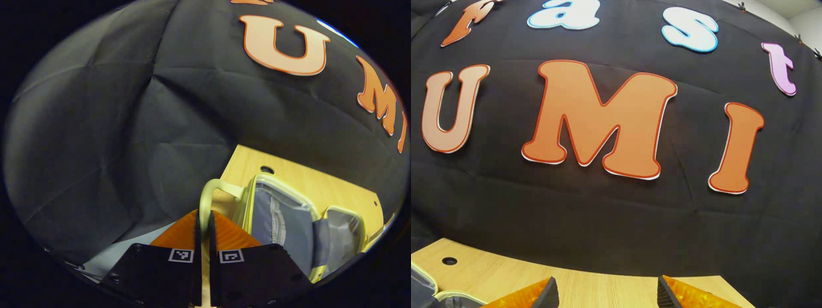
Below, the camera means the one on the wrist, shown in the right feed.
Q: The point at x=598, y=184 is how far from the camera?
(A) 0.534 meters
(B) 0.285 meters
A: A
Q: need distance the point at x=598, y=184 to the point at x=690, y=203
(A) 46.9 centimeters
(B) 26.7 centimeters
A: B
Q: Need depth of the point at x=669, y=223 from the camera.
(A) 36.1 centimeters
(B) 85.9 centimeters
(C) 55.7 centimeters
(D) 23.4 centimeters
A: C
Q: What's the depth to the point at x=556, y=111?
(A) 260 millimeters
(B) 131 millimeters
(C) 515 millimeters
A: C
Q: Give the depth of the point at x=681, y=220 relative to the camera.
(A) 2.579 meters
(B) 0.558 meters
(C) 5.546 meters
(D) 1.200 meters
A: B
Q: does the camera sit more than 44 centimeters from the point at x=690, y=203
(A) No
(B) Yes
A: B
